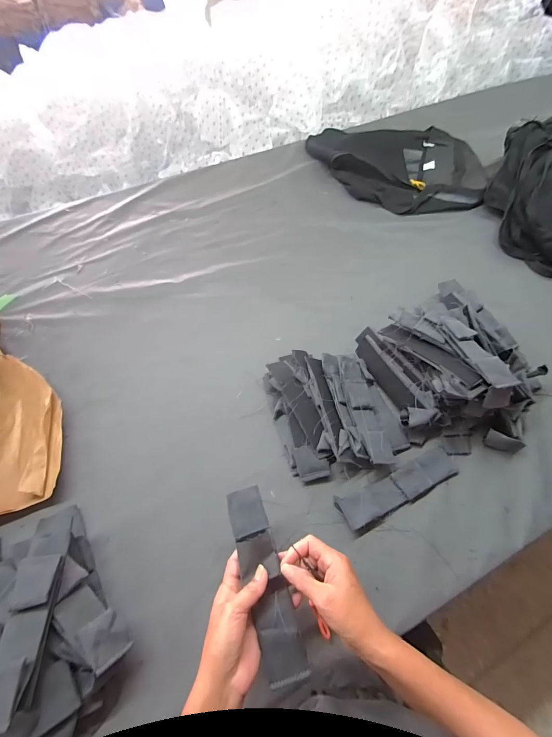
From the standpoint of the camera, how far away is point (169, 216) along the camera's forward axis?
954mm

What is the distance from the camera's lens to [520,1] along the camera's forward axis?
64.13 inches

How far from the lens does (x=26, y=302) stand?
772 millimetres

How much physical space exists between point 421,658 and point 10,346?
866 mm

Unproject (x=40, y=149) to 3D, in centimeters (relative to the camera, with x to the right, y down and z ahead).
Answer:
(-99.6, -92.8, 143.0)

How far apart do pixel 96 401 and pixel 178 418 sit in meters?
0.17

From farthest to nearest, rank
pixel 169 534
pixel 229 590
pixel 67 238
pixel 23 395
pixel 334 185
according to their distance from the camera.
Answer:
pixel 334 185
pixel 67 238
pixel 23 395
pixel 169 534
pixel 229 590

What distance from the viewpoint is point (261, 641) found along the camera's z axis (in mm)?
365

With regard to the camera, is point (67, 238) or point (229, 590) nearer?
point (229, 590)

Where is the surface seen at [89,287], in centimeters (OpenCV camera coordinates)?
(-43.6, -18.9, 79.0)

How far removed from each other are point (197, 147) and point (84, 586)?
1.68m

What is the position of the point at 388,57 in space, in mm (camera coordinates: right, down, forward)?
(490, -1353, 1471)

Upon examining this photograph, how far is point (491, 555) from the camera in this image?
18.85 inches

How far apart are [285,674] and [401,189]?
43.05 inches

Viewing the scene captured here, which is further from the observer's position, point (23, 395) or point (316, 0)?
point (316, 0)

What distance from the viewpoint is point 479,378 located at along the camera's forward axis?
1.645 feet

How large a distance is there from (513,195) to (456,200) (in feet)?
0.43

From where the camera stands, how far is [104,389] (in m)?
0.63

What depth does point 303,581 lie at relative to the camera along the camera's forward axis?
35.8 centimetres

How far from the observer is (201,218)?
3.081 feet

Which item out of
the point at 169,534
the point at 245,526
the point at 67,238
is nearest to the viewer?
the point at 245,526

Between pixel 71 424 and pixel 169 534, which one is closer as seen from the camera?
pixel 169 534

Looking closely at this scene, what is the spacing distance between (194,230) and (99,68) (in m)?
1.32
